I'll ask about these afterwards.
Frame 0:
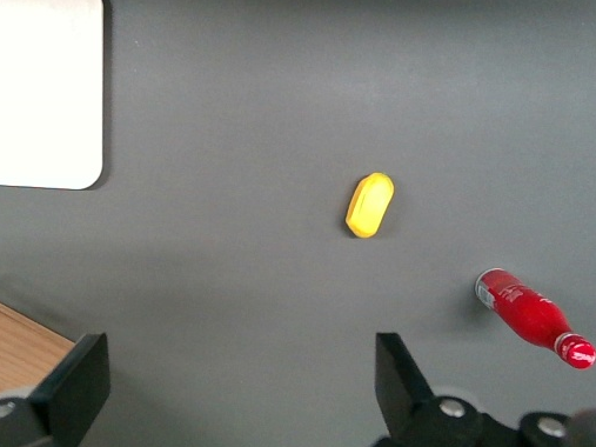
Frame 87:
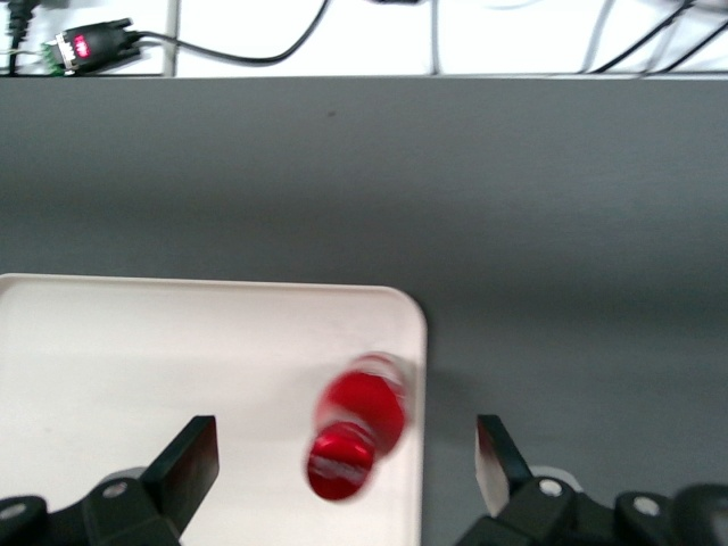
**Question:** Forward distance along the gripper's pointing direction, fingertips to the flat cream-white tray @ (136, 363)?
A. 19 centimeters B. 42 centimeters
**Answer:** A. 19 centimeters

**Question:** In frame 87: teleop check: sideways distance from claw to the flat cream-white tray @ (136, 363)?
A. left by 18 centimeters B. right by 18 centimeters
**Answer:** A. left by 18 centimeters

